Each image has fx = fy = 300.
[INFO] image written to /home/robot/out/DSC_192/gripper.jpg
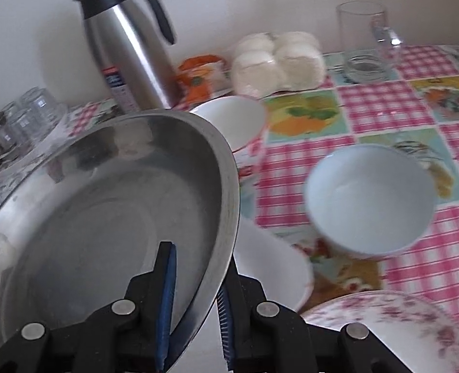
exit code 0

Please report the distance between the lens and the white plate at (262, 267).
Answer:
23.9 cm.
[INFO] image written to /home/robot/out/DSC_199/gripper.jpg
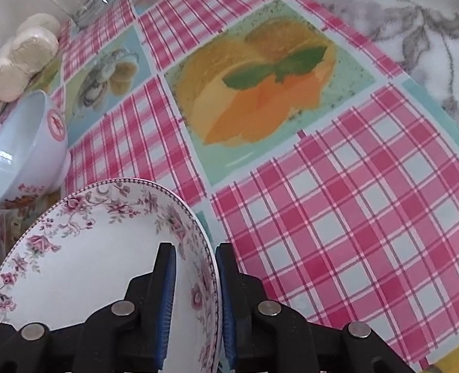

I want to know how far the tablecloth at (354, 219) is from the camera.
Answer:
12.6 cm.
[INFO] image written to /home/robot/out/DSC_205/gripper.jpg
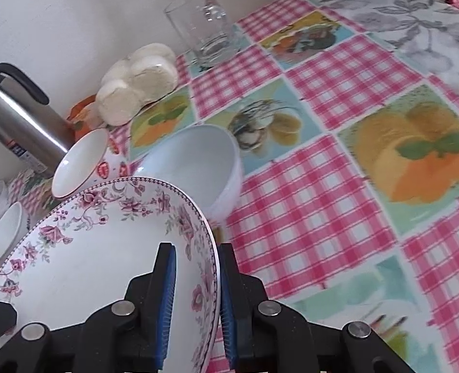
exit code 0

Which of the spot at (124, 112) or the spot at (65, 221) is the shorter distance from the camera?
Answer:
The spot at (65, 221).
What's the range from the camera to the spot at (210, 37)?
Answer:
41.9 cm.
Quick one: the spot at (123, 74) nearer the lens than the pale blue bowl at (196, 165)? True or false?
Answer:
False.
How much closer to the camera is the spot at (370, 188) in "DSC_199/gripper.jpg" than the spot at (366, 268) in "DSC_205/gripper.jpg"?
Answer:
5.8 cm.
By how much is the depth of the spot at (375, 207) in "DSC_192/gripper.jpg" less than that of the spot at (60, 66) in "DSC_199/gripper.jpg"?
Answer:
9.7 cm.
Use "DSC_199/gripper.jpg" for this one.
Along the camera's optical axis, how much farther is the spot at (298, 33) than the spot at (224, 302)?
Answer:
9.1 cm.
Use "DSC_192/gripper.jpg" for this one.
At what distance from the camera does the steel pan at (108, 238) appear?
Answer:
17.4 cm.
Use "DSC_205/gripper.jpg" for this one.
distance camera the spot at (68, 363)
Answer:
6.1 cm.
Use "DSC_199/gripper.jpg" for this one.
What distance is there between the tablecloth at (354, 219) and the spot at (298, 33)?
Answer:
13.0 cm.
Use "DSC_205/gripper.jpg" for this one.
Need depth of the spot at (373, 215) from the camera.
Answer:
20.3 cm.
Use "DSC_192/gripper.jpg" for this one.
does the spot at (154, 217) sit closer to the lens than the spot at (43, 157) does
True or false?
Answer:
True.
